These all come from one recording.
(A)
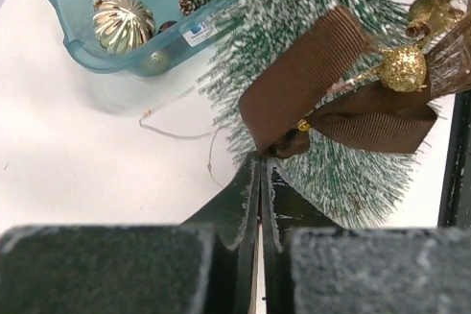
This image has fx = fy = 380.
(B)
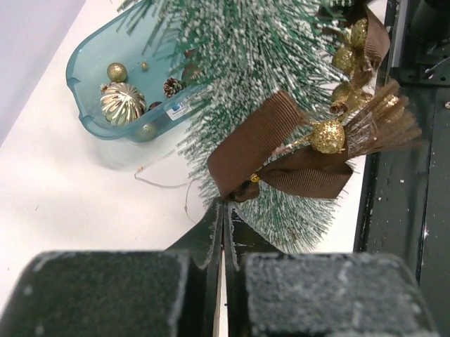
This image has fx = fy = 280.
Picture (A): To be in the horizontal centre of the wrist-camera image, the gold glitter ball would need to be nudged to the left.
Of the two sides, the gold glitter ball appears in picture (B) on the right.
